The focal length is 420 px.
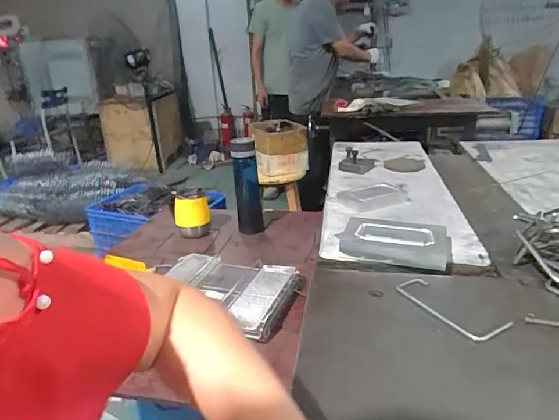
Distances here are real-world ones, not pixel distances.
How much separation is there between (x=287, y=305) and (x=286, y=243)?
273mm

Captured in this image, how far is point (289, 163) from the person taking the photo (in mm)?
1799

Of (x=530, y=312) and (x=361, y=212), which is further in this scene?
(x=361, y=212)

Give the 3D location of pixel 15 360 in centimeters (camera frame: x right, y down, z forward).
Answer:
(-14.4, 8.2, 23.0)

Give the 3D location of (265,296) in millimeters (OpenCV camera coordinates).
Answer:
(-32, 193, 938)

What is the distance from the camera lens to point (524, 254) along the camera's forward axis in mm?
556

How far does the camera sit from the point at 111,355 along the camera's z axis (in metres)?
0.293

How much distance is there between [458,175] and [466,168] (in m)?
0.028

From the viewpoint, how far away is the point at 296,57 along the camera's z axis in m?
2.492

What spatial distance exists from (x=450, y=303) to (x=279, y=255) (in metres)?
0.673

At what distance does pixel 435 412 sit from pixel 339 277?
0.236 meters

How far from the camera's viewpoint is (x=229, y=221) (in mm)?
1380

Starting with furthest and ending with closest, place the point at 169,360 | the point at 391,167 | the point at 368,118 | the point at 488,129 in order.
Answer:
the point at 488,129 > the point at 368,118 > the point at 391,167 > the point at 169,360

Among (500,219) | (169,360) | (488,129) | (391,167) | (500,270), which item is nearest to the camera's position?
(169,360)

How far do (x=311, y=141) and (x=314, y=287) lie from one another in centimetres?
238.5

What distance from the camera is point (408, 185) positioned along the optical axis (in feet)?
2.904

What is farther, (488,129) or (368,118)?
(488,129)

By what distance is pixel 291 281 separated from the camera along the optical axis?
3.141 feet

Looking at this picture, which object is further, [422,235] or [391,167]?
[391,167]

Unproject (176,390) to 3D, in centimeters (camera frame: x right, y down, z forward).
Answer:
(-8.3, 14.5, 33.9)

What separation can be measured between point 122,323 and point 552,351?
393 mm

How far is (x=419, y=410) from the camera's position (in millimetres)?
342

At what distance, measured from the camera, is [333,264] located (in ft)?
1.942
